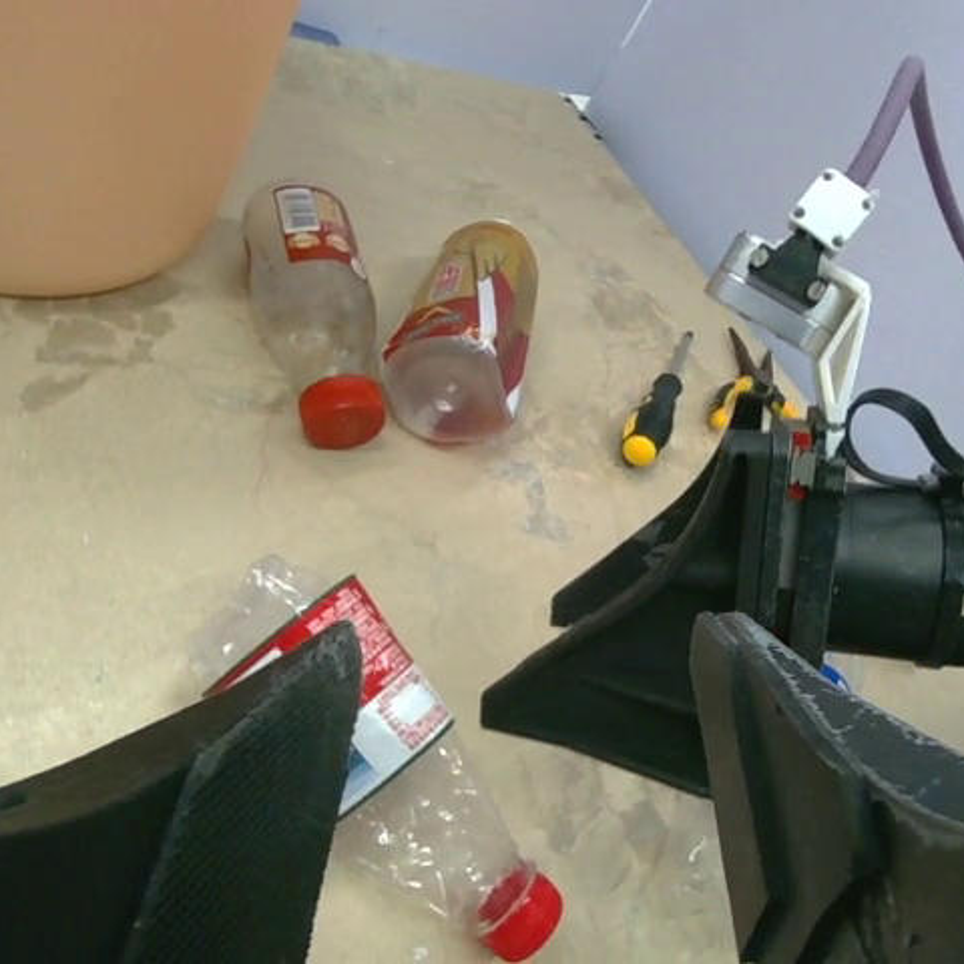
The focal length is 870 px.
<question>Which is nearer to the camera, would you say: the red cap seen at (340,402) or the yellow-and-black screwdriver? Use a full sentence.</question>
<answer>Of the red cap seen at (340,402) and the yellow-and-black screwdriver, the lower depth value goes to the red cap.</answer>
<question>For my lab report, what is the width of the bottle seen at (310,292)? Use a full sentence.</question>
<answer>From the image, the width of the bottle seen at (310,292) is estimated at 2in.</answer>
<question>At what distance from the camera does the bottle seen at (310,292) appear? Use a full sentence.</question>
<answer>Seen from the camera, the bottle seen at (310,292) lies at a depth of 17in.</answer>
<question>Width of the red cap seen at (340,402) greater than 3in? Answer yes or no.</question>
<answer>no</answer>
